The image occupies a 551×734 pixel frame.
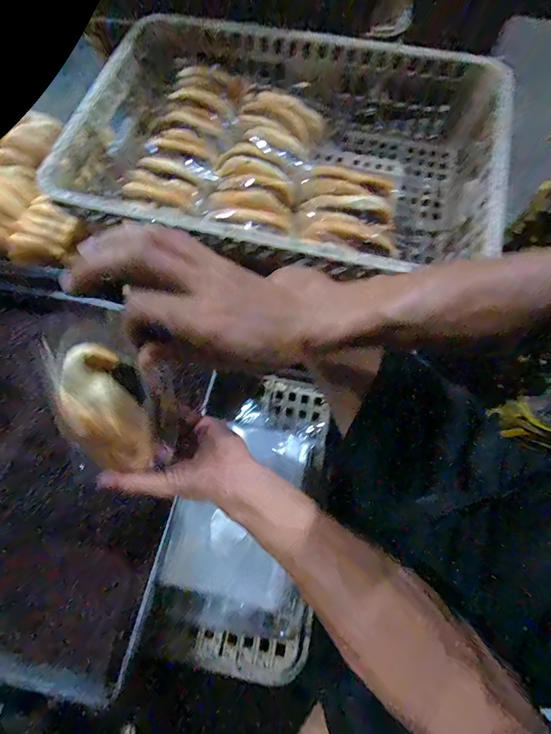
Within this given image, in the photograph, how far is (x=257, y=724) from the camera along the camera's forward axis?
0.378 metres

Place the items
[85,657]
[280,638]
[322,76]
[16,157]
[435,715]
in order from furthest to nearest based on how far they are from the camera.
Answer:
[16,157] → [322,76] → [280,638] → [85,657] → [435,715]

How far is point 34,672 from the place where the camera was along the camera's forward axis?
37.4cm

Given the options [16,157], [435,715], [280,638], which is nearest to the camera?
[435,715]

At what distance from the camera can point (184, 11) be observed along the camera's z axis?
559 millimetres

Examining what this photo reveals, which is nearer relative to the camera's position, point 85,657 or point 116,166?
point 85,657

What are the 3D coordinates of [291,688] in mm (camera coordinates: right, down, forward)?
(19, 390, 410)

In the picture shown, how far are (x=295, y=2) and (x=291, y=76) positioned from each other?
88 mm

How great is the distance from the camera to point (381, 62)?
56.6 centimetres

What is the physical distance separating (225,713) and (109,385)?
1.313 ft

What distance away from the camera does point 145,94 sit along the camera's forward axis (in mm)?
582

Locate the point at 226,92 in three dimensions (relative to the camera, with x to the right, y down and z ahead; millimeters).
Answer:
(-90, -504, 621)

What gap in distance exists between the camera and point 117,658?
0.390m

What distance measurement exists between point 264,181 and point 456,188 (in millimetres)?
318

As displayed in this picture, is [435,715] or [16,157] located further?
[16,157]

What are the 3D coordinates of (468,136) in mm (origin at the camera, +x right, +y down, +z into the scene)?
(323, -386, 567)

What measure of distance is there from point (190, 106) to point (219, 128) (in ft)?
0.319

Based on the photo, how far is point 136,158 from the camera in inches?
23.27

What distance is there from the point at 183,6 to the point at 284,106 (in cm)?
22.8

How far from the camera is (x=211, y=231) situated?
1.382ft

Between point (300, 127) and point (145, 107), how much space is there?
0.272 metres

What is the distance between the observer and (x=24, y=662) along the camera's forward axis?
381 millimetres

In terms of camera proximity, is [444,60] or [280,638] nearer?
[280,638]
